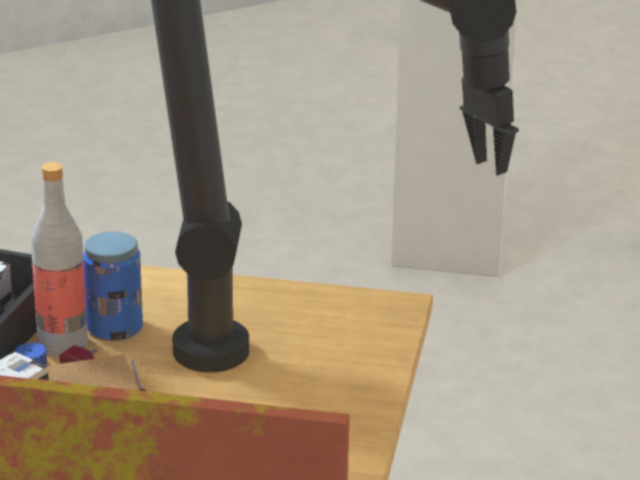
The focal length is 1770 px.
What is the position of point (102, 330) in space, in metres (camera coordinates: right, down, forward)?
(-0.334, 0.139, 2.724)

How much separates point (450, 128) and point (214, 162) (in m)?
1.86

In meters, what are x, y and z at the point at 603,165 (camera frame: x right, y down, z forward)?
(0.814, -0.214, 5.093)

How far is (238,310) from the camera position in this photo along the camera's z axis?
9.268 feet

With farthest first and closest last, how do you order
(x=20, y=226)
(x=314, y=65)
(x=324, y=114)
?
(x=314, y=65) > (x=324, y=114) > (x=20, y=226)

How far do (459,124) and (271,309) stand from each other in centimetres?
159.6

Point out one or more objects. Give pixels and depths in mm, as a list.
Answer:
- bottle [58,270]: 2625 mm

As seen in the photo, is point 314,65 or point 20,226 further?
point 314,65

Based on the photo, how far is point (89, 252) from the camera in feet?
8.78

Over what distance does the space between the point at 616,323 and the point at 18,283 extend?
1.89m

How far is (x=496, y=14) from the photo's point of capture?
237.6 centimetres

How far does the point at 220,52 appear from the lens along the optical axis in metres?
5.83

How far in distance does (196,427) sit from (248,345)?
2.459 feet

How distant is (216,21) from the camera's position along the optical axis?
609.0 cm

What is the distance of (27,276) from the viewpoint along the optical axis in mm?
2834

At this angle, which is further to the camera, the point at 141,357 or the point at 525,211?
the point at 525,211

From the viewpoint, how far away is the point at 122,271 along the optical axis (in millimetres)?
2679

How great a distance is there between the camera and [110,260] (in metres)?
2.67
